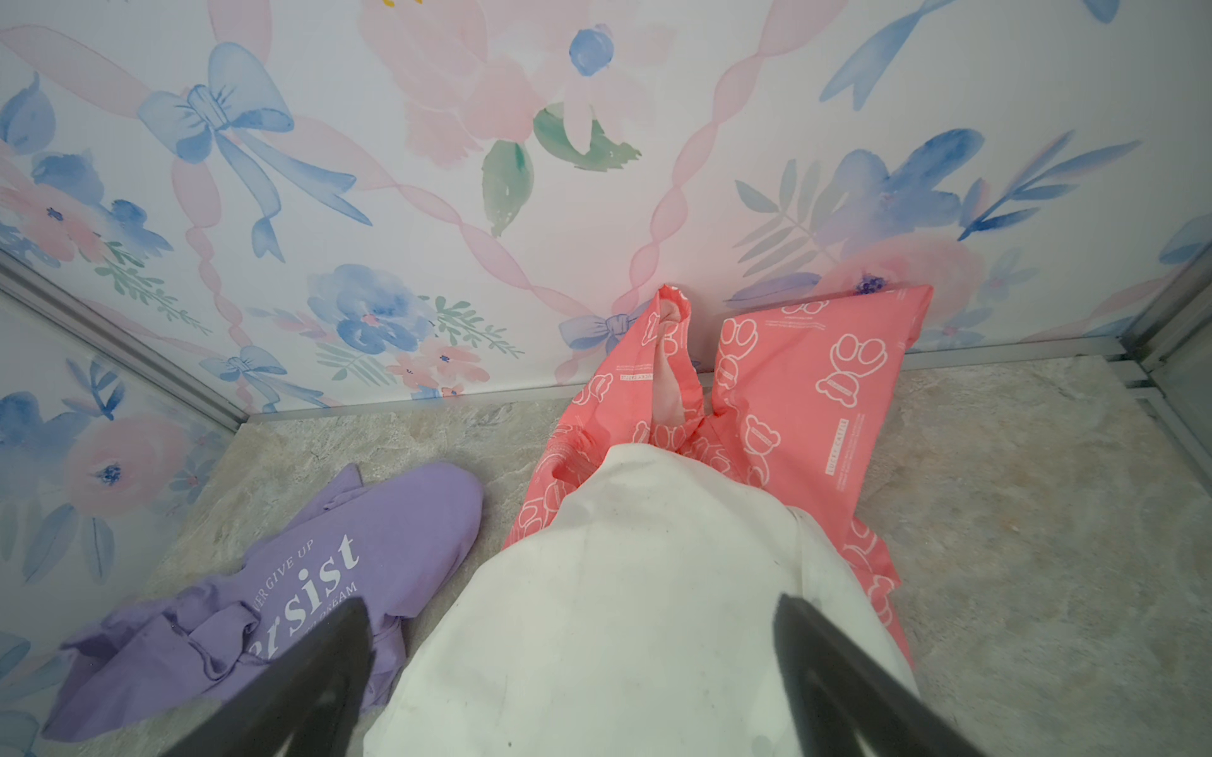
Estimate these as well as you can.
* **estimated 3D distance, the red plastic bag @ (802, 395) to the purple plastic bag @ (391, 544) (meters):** 0.42
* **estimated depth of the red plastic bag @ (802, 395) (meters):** 0.35
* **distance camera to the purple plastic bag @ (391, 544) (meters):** 0.45
